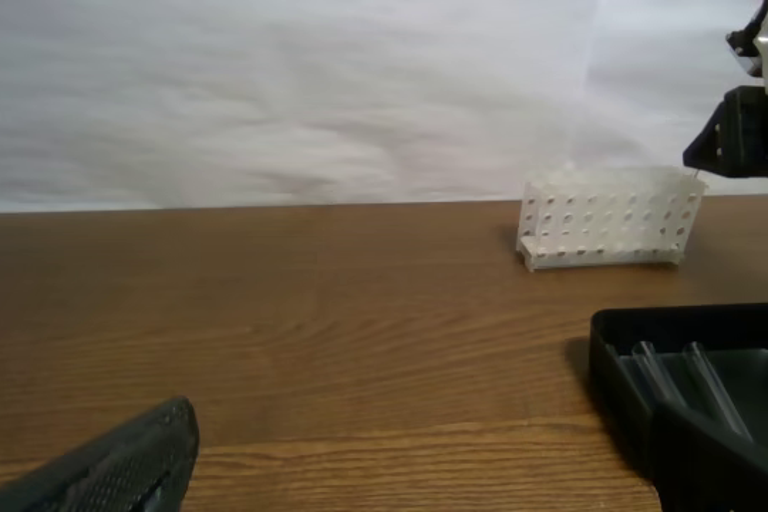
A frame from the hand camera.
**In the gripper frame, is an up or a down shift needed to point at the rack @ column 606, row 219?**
down

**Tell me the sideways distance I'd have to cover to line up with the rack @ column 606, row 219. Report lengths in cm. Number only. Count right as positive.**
17.1

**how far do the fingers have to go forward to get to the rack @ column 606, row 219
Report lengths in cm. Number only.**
38.5

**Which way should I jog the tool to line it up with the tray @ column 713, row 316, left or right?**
right

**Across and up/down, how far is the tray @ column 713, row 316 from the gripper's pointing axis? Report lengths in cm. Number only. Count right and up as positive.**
(22.0, -13.2)

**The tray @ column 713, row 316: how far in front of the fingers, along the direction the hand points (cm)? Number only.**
25.0

